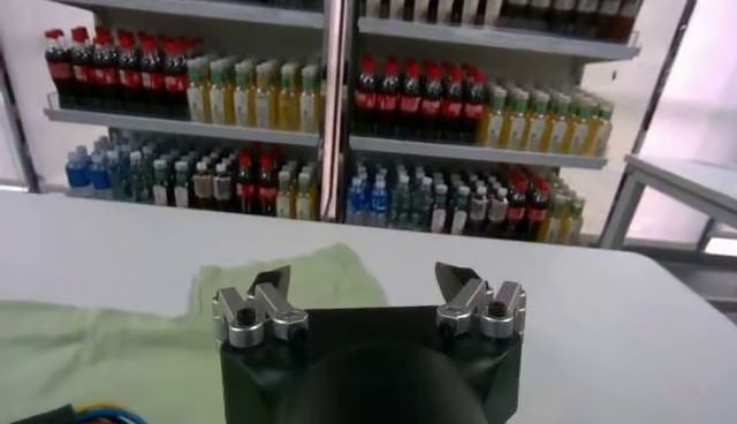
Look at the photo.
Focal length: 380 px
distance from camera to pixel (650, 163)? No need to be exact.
about 1.07 metres
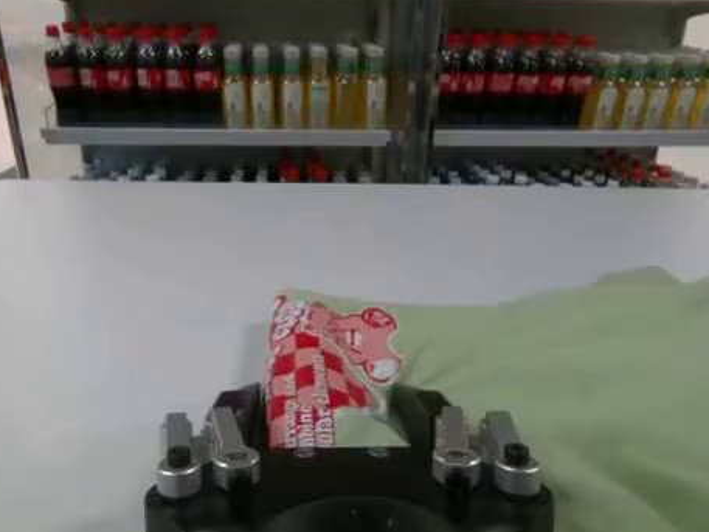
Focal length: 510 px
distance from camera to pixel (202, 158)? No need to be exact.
about 1.53 metres
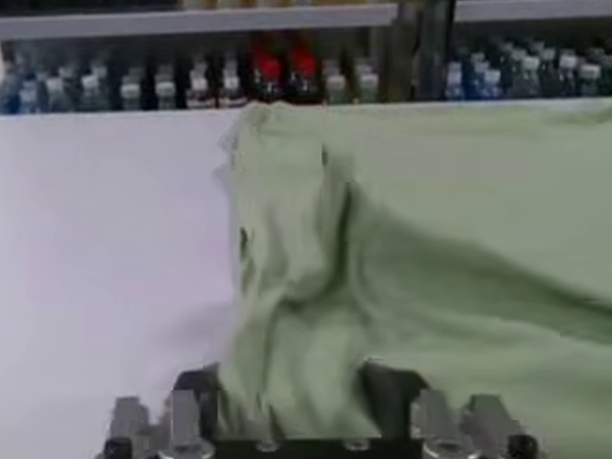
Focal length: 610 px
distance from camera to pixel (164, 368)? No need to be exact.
about 0.24 metres
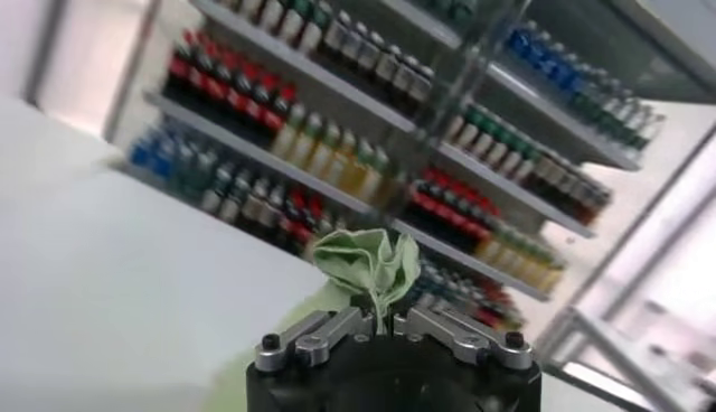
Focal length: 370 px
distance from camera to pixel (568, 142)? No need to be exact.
about 1.76 metres
